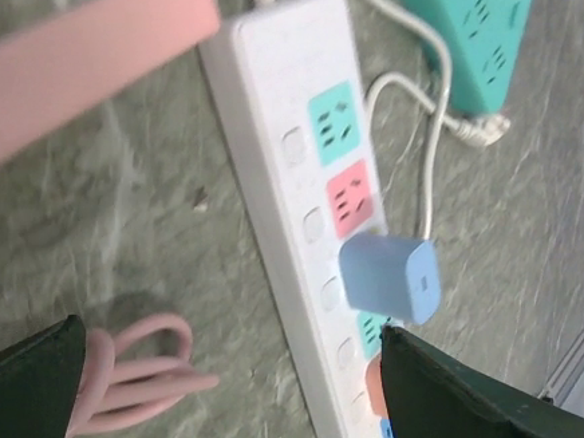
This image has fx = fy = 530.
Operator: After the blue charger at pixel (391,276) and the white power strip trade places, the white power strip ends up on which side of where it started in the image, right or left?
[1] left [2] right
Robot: [2]
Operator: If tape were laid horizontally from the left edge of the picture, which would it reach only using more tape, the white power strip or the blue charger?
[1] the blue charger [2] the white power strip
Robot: [1]
